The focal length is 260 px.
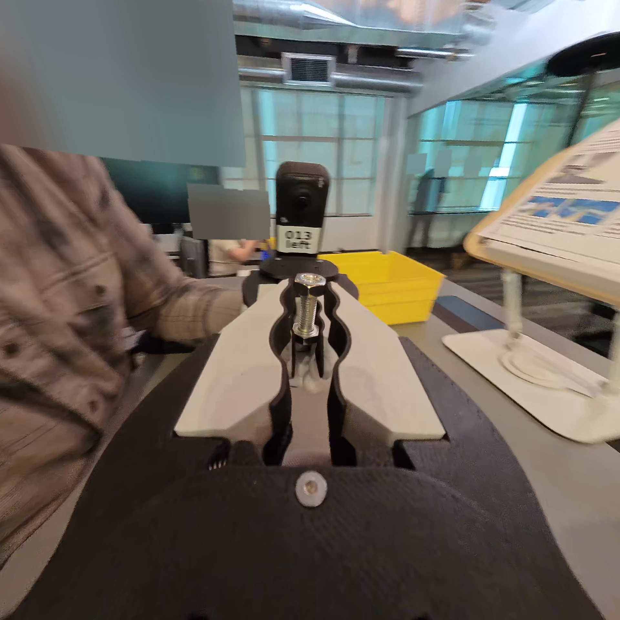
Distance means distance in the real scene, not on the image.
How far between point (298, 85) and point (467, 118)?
130.30 inches

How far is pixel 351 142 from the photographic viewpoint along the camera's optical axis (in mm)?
4932

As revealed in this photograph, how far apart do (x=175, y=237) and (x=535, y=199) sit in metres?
4.356

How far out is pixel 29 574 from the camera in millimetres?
192

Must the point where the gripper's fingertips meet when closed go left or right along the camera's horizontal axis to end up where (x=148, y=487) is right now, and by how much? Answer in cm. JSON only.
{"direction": "left", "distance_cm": 3.3}

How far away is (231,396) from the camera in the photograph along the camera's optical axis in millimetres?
72

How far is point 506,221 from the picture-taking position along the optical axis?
0.421m

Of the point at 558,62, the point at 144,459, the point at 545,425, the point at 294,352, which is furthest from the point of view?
the point at 558,62

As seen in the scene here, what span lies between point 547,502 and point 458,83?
4803 mm

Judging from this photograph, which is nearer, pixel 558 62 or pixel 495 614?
pixel 495 614

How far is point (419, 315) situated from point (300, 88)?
4.888m

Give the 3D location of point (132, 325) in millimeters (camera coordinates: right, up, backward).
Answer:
(-283, -24, -415)

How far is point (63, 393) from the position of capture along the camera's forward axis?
0.234m

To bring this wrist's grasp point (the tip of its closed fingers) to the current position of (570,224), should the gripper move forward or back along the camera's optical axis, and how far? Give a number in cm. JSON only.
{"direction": "forward", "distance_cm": 18.7}

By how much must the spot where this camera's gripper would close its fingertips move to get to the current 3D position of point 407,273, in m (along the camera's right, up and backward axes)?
(0.227, 0.071, -0.453)

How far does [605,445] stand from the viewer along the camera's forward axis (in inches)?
11.24

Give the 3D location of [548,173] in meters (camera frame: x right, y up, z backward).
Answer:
(0.383, 0.219, -0.417)

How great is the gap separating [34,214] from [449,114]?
634.7 cm

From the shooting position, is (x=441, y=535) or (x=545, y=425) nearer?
(x=441, y=535)

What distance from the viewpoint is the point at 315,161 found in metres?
4.958

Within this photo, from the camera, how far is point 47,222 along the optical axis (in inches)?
9.79

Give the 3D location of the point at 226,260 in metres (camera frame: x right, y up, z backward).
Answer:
(-0.767, 0.454, -2.400)

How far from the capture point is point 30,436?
8.12 inches

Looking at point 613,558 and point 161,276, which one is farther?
point 161,276

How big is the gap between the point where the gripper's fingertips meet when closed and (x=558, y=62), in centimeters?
202.0

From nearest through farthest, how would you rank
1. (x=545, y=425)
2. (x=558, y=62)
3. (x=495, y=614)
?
1. (x=495, y=614)
2. (x=545, y=425)
3. (x=558, y=62)

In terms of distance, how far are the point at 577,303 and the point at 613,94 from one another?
97.25 inches
